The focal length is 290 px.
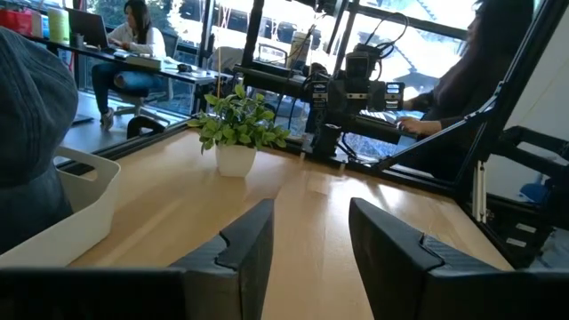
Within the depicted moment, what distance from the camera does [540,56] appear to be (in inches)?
25.49

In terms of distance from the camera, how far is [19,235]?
9.67 inches

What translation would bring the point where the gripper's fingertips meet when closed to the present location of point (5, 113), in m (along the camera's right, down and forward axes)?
(-0.218, -0.056, 0.101)

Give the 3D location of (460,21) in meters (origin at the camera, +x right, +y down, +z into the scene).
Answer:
(1.759, -1.436, 2.895)

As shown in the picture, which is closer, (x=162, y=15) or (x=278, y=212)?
(x=278, y=212)

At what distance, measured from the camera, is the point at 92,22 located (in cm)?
230.0

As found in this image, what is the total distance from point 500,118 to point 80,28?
2831 millimetres

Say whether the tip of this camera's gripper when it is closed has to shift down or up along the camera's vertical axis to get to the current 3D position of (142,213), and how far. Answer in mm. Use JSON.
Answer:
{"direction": "down", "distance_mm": 49}

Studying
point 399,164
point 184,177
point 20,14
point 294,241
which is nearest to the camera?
point 294,241

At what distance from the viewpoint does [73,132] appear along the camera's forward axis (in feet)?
9.024

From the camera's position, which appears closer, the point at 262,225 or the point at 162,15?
the point at 262,225

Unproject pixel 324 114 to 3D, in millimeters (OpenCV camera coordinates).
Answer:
(96, -123, 730)

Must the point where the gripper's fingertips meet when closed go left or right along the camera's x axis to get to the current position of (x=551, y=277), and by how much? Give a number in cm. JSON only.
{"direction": "right", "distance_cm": 2.2}

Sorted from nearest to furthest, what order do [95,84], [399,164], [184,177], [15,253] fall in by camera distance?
[15,253] → [184,177] → [399,164] → [95,84]

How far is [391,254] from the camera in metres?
0.072

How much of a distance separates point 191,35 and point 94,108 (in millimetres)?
1398

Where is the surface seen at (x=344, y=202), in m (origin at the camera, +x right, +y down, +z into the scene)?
(0.115, 0.079, 0.579)

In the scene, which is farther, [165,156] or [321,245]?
[165,156]

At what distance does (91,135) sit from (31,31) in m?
0.982

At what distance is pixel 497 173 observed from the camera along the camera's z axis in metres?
0.791

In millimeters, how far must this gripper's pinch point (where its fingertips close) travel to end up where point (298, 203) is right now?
427

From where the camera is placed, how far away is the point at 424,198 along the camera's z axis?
71.6 cm

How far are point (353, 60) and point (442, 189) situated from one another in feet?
1.421

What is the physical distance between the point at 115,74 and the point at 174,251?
10.443 feet

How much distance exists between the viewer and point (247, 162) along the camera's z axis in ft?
1.814

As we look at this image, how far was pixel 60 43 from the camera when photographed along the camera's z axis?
2099 millimetres

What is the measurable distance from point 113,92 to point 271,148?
2921 millimetres
